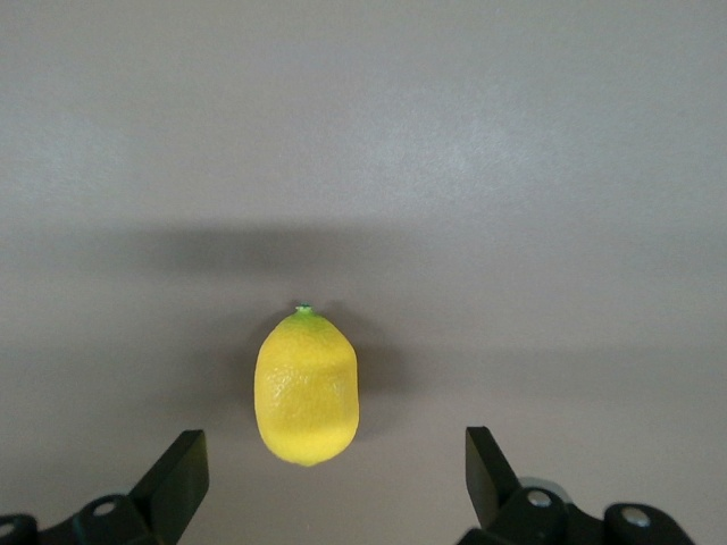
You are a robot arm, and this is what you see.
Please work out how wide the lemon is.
0.056 meters

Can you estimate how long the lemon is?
0.091 meters

